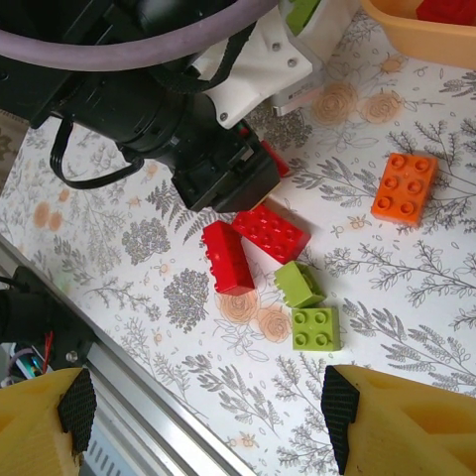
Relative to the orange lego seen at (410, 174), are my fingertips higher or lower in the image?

lower

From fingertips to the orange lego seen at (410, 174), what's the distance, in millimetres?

245 mm

